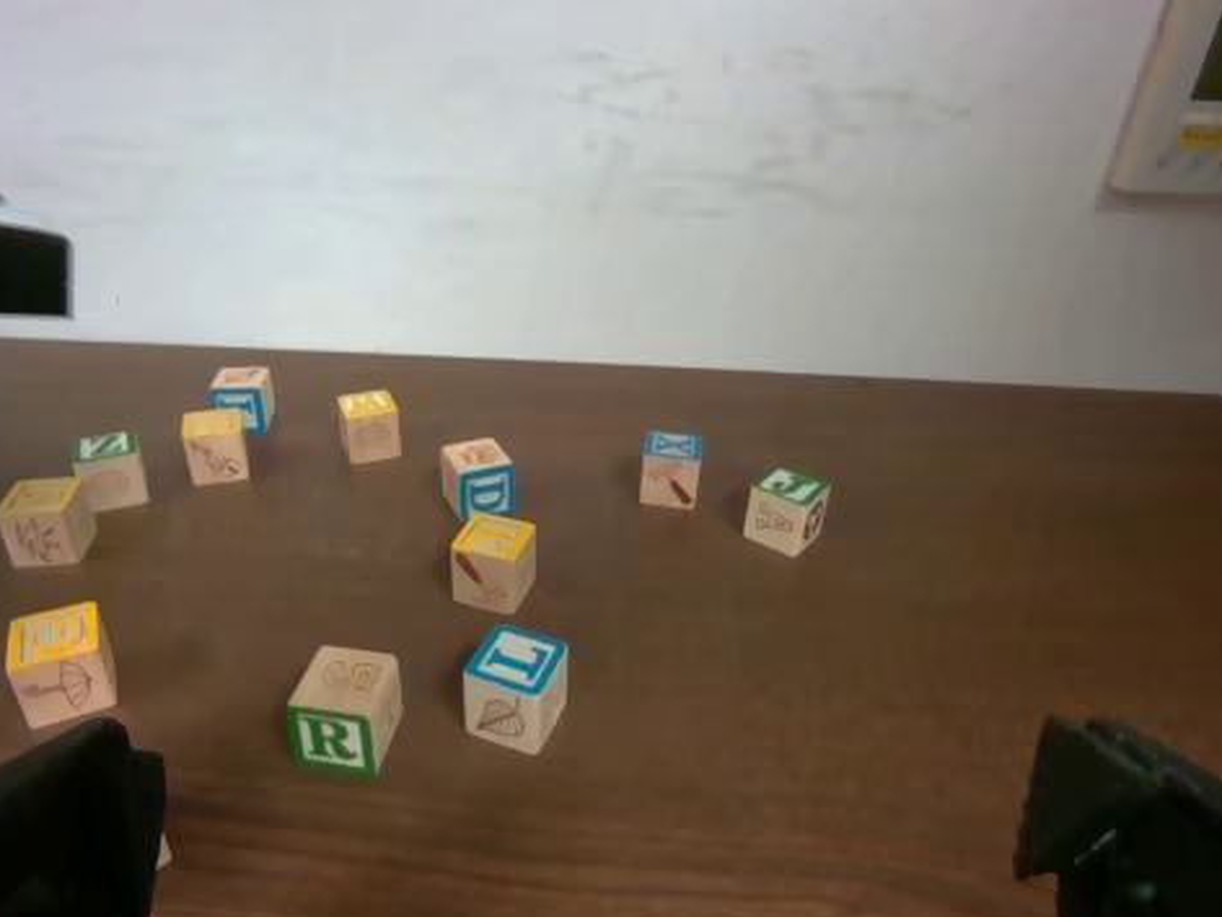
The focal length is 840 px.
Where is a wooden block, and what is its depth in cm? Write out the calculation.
Location: (519, 664)
Endpoints: (496, 742), (534, 632)
Apparent size = √((534 − 496)² + (742 − 632)²) = 116 px
True size ≈ 4.2 cm
Distance = focal length × true size / apparent size = 840 × 4.2 / 116 = 30.4 cm
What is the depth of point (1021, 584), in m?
0.408
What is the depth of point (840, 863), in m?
0.273
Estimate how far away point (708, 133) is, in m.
0.544
